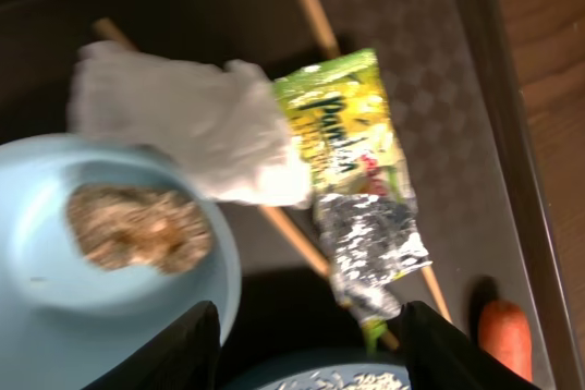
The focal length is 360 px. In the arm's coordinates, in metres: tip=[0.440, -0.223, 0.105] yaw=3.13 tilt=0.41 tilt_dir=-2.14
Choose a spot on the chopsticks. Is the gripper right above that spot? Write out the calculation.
Chopsticks: at (292, 238)
Spot straight below the gripper: (267, 233)
Offset right in the picture ≈ 0.013 m
Offset up in the picture ≈ -0.003 m
Picture right, in the arm's axes = (cos(yaw), sin(yaw)) = (cos(3.13), sin(3.13)) = (-1.000, 0.012)
Picture up, in the arm's axes = (-sin(yaw), cos(yaw)) = (-0.012, -1.000)
Move = offset right × picture right + offset up × picture up = 0.013 × (-1.000, 0.012) + (-0.003) × (-0.012, -1.000) = (-0.013, 0.003) m
New position = tip + move = (0.440, -0.223) + (-0.013, 0.003) = (0.427, -0.220) m
Distance to move = √((-0.013)² + 0.003²) = 0.013 m
Lined up (within 0.02 m)? 0.013 < 0.02, so yes
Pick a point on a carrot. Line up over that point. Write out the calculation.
Carrot: at (504, 338)
Spot straight below the gripper: (267, 233)
Offset right in the picture ≈ 0.143 m
Offset up in the picture ≈ -0.067 m
Picture right, in the arm's axes = (cos(yaw), sin(yaw)) = (cos(3.13), sin(3.13)) = (-1.000, 0.012)
Picture up, in the arm's axes = (-sin(yaw), cos(yaw)) = (-0.012, -1.000)
Move = offset right × picture right + offset up × picture up = 0.143 × (-1.000, 0.012) + (-0.067) × (-0.012, -1.000) = (-0.142, 0.069) m
New position = tip + move = (0.440, -0.223) + (-0.142, 0.069) = (0.298, -0.154) m
Distance to move = √((-0.142)² + 0.069²) = 0.158 m
Already lined up (within 0.02 m)? 0.158 ≥ 0.02, so no
